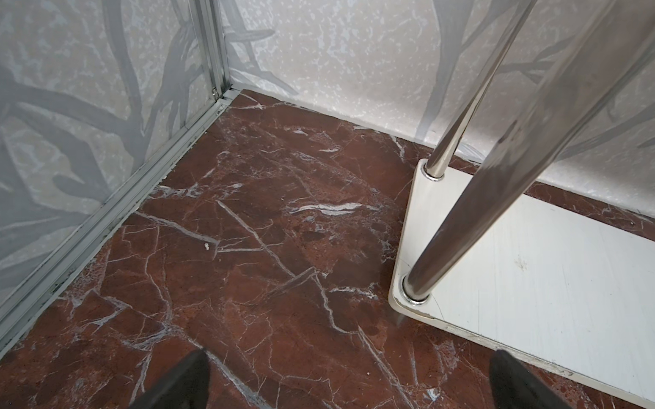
Q: What's the z-distance of the surface at <362, 405> from the camera in mm?
A: Approx. 260 mm.
Q: depth from camera for the surface at <414, 235>
Report lengths in mm.
A: Approx. 298 mm.
Q: The surface at <48, 408> is how far from the camera in mm?
A: Approx. 245 mm.
Q: Of the surface at <479, 304> and the surface at <146, 151>, which lies nearer to the camera?
A: The surface at <479, 304>.
Q: Give me the depth of the surface at <229, 328>. Report lengths in mm.
A: Approx. 290 mm.
